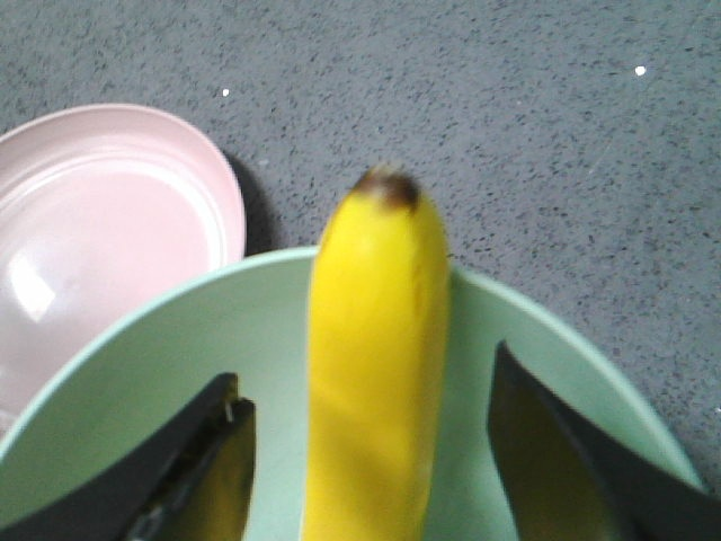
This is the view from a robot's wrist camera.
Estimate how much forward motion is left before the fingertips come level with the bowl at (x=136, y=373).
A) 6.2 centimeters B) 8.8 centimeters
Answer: A)
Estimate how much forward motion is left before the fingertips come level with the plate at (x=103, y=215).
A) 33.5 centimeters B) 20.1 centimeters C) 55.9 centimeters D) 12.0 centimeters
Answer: B)
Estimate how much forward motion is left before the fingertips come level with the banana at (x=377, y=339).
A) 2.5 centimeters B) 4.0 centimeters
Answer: A)
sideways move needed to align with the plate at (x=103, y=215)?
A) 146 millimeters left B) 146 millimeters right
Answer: A)
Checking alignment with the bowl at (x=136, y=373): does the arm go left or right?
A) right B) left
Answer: B)
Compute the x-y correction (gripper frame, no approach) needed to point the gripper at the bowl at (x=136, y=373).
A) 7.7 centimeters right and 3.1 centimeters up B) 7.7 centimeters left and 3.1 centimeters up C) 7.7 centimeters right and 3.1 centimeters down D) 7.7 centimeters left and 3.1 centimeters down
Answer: D)
